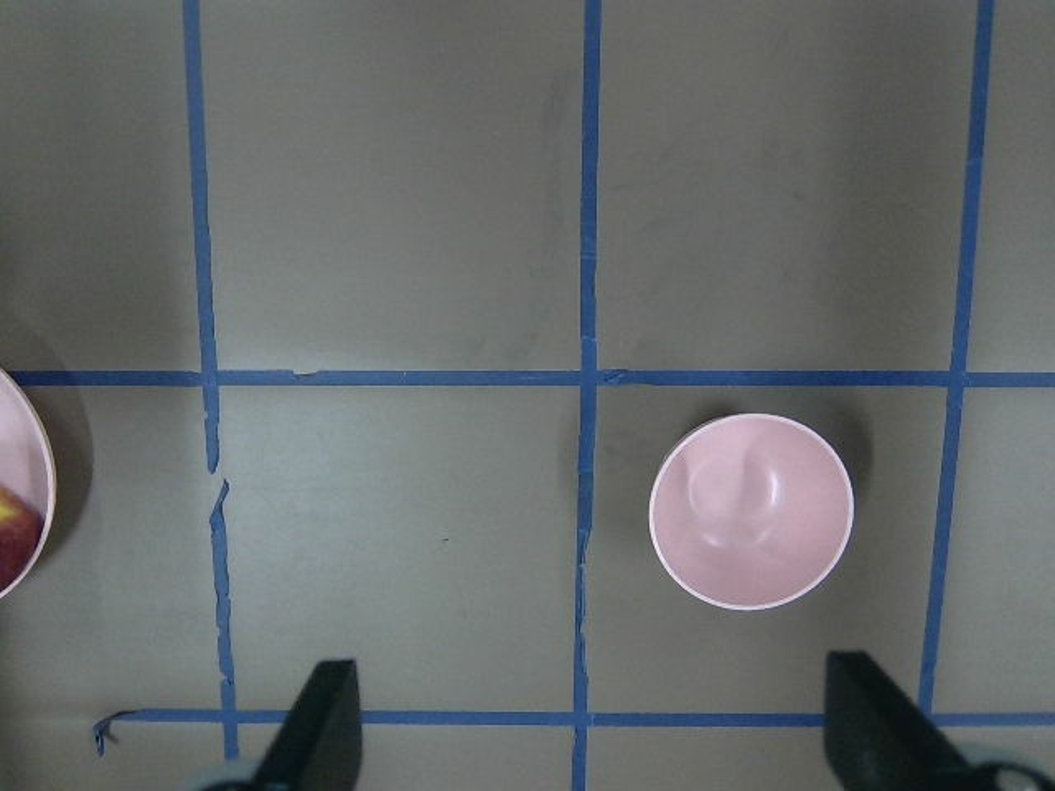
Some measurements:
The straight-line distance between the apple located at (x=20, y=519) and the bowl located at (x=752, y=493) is 475 mm.
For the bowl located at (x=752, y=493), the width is 118 mm.
